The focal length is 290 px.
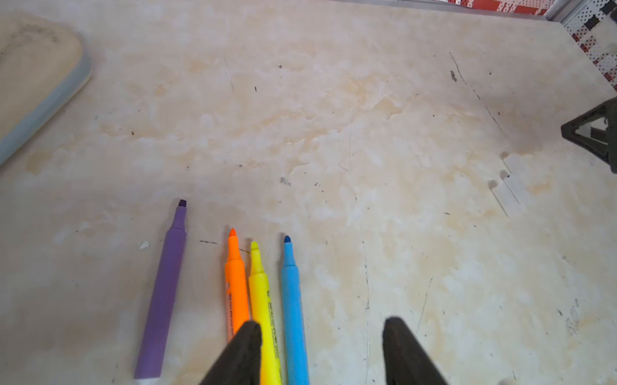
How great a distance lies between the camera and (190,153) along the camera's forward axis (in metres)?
0.280

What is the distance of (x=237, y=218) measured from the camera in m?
0.266

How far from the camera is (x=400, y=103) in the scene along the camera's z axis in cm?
37.3

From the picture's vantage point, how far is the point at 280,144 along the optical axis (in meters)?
0.307

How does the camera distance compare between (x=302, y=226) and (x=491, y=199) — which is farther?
(x=491, y=199)

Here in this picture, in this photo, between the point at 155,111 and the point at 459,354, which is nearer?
the point at 459,354

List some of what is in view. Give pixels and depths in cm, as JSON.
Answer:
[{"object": "tabletop", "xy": [351, 91], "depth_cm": 36.2}]

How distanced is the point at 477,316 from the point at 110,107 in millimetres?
392

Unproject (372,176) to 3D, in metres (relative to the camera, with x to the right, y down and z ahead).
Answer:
(0.071, -0.017, 0.317)

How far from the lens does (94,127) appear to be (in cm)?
26.9

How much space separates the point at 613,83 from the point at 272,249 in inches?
30.20

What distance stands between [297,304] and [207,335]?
68mm

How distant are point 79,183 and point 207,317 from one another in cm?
14.8

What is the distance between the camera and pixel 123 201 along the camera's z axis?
250 mm

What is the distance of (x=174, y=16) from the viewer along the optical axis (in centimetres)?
34.5

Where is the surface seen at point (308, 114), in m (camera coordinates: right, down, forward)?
(0.001, -0.084, 0.332)

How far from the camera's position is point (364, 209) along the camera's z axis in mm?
298
